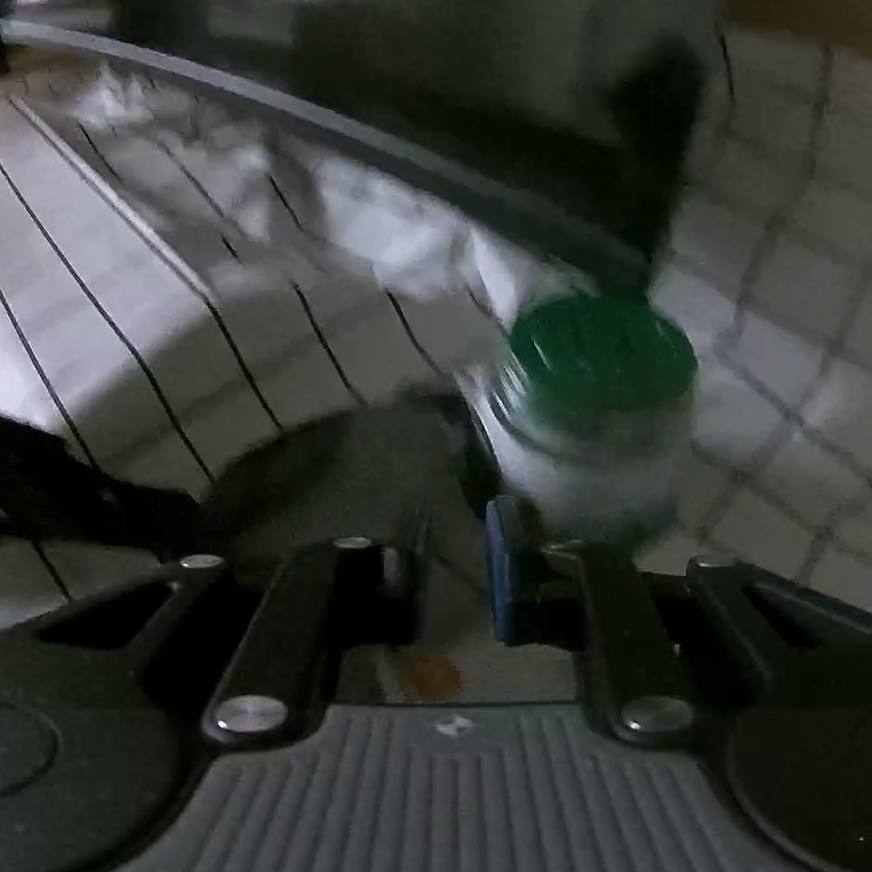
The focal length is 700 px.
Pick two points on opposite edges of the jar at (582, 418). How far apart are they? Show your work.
Physical span ≈ 7.3 cm
Endpoints: (473, 406), (688, 430)
Span in pixels = sqrt((688 - 473)^2 + (430 - 406)^2) = 216 px
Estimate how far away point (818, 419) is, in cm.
26.4
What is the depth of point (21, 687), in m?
0.054
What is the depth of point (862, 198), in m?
0.269
